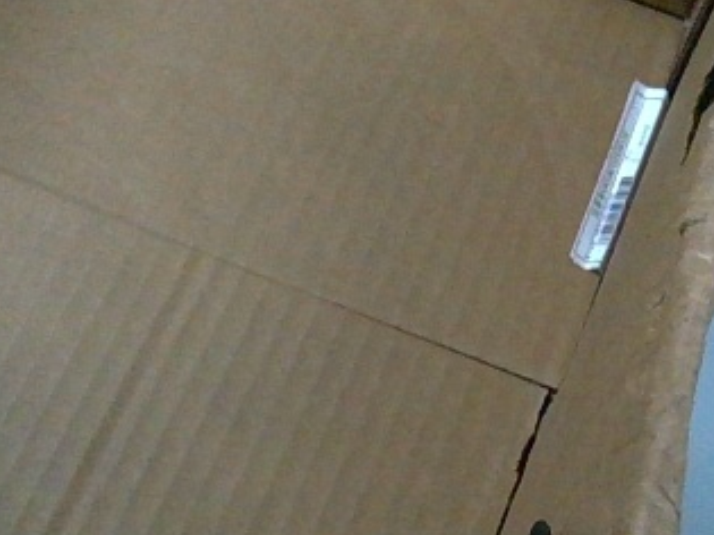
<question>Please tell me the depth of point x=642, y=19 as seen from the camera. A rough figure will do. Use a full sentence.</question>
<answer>The depth of point x=642, y=19 is 12 inches.</answer>
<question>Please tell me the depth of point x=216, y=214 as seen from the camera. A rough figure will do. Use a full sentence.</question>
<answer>The depth of point x=216, y=214 is 11 inches.</answer>
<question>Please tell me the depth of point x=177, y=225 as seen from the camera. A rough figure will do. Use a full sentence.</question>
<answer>The depth of point x=177, y=225 is 11 inches.</answer>
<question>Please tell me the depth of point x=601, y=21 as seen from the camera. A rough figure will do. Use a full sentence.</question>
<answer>The depth of point x=601, y=21 is 12 inches.</answer>
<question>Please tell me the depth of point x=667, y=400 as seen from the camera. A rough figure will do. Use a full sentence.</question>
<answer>The depth of point x=667, y=400 is 3 inches.</answer>
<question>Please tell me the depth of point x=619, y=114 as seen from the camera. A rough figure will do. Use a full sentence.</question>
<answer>The depth of point x=619, y=114 is 11 inches.</answer>
